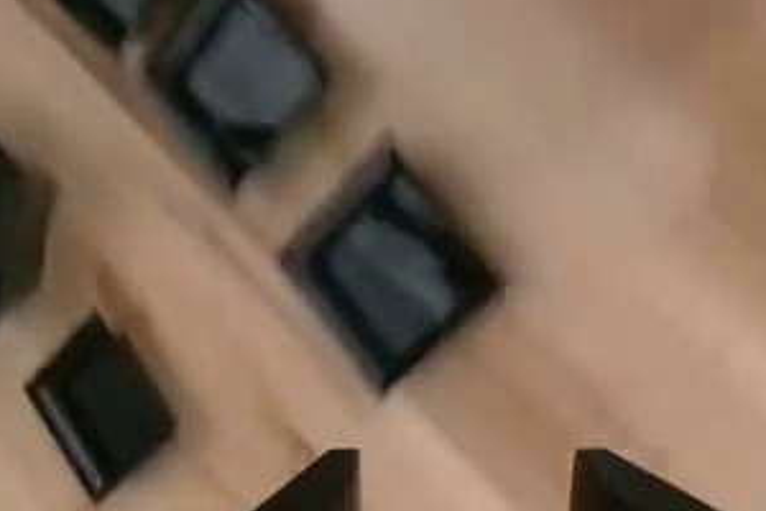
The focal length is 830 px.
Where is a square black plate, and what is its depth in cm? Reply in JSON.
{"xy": [391, 274], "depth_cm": 28.2}
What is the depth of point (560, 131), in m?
0.25
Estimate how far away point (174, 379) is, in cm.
34.0
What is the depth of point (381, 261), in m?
0.28
